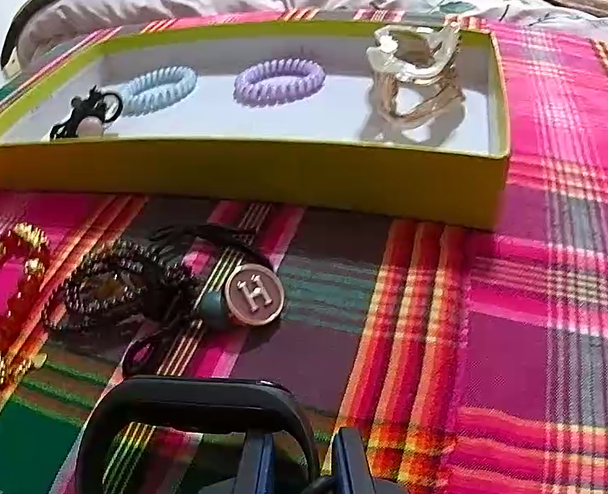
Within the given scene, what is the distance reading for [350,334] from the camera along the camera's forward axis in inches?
6.17

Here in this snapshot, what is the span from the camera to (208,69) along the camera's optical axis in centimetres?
32.7

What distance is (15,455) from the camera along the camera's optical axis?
13.2cm

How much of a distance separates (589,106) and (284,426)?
27.1 cm

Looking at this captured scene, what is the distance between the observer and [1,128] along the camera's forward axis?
0.854 feet

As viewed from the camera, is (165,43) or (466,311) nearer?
(466,311)

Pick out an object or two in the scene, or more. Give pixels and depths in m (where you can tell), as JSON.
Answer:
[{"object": "black band", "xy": [189, 398]}, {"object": "shallow yellow-green box", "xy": [236, 172], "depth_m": 0.201}, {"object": "pale charm", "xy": [85, 113], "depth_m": 0.266}, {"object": "light blue coil hair tie", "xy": [161, 88]}, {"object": "purple coil hair tie", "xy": [278, 79]}, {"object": "round brown pendant", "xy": [253, 291], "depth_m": 0.158}]

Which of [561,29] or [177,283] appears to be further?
[561,29]

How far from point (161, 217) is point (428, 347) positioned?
12.7 centimetres

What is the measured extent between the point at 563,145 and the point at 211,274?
0.614 feet

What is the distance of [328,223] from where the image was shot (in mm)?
198

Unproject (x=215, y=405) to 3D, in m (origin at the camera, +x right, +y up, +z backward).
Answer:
(-0.021, -0.037, -0.113)

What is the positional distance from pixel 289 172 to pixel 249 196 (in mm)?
25

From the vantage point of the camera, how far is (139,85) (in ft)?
1.034

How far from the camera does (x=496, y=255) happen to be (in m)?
0.177

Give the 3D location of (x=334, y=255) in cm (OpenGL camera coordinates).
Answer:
(1.1, -0.3, -18.5)

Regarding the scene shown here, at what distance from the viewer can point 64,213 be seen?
0.226m
